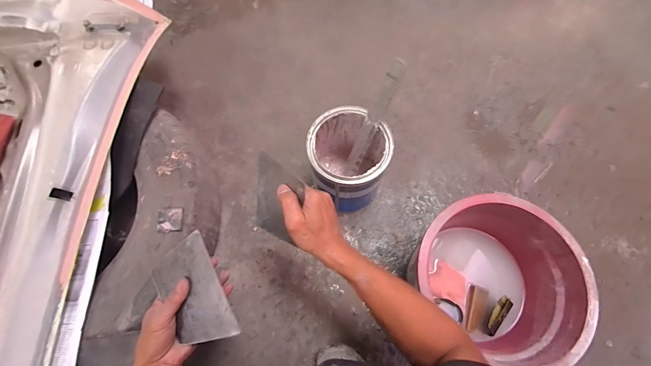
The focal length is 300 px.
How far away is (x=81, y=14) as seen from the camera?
0.64 meters

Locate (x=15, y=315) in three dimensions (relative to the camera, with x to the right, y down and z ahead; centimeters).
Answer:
(-48.5, 20.7, 47.0)

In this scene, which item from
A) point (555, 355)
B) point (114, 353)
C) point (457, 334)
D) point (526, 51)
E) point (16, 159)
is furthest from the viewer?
point (526, 51)

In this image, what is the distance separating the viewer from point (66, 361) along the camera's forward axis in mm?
482

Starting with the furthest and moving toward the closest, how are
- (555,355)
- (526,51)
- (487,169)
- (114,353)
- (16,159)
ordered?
(526,51) → (487,169) → (16,159) → (114,353) → (555,355)

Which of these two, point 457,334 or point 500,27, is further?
point 500,27

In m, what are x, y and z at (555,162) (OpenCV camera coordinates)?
(0.601, -0.055, 0.784)

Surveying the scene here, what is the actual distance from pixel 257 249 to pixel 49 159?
43.2 cm

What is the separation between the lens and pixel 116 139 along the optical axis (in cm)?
62.1

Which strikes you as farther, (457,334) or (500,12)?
(500,12)

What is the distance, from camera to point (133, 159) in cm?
63.9

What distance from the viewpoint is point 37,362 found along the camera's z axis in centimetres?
47.0

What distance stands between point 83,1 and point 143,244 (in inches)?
21.80

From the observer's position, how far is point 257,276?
2.324 ft

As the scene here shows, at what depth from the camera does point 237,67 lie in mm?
886

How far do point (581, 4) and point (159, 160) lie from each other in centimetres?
137.2

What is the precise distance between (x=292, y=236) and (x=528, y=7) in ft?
3.73

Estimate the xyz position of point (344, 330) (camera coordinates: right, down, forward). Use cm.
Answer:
(4.3, 32.5, 66.3)

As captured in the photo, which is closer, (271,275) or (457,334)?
(457,334)

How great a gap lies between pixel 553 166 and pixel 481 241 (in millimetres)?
332

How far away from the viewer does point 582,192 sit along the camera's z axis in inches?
29.90

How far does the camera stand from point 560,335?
0.48 m

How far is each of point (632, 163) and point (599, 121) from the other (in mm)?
133
